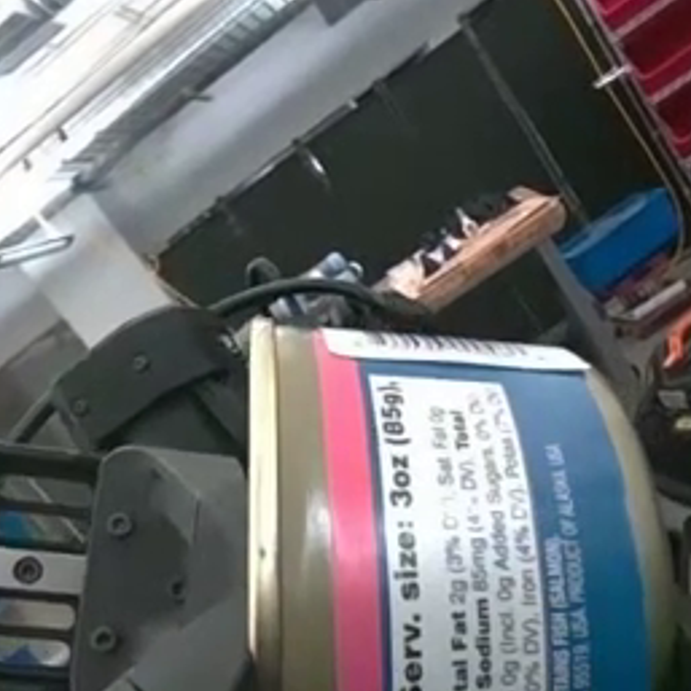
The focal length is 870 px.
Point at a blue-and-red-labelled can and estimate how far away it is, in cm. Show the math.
Pixel: (461, 565)
Endpoints: (254, 633), (670, 633)
Size in pixels = 670 - 254 = 416 px
Real size ≈ 4.3 cm
Distance = focal length * real size / size in pixels = 870 * 4.3 / 416 = 9.0 cm
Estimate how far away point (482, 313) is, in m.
3.17
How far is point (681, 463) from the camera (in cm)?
223.0
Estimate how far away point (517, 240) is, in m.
2.63
